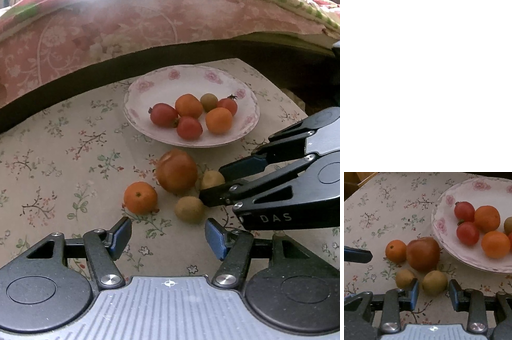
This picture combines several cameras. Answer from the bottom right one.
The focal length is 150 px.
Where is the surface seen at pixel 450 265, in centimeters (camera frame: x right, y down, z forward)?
(2.9, 1.3, 19.1)

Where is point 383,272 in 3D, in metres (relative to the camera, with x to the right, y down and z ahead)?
(-0.065, 0.024, 0.209)

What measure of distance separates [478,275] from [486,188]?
0.159m

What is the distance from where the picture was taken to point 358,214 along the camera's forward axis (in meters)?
0.303

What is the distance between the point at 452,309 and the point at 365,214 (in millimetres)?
263

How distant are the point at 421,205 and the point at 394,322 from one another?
0.798 ft

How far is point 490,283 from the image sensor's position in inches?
6.45

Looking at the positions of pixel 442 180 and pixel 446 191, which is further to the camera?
pixel 442 180

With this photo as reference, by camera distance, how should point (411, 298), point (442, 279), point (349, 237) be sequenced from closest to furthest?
point (411, 298) < point (442, 279) < point (349, 237)

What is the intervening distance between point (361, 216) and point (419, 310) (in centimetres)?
24.0

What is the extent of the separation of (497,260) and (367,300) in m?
0.143

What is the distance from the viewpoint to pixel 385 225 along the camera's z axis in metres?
0.260

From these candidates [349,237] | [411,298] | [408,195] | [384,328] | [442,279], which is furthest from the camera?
[408,195]

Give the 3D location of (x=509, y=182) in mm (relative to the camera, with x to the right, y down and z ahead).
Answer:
(142, -127, 208)

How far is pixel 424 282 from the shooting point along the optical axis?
0.149m

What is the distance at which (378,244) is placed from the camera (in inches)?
9.46

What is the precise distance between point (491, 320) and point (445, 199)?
0.596 ft

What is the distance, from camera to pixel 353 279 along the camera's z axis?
0.699 ft

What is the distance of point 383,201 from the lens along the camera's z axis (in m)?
0.306

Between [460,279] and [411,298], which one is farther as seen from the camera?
[460,279]

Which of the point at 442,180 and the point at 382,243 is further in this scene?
the point at 442,180

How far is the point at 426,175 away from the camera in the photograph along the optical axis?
1.084 ft

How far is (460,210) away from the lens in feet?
0.652
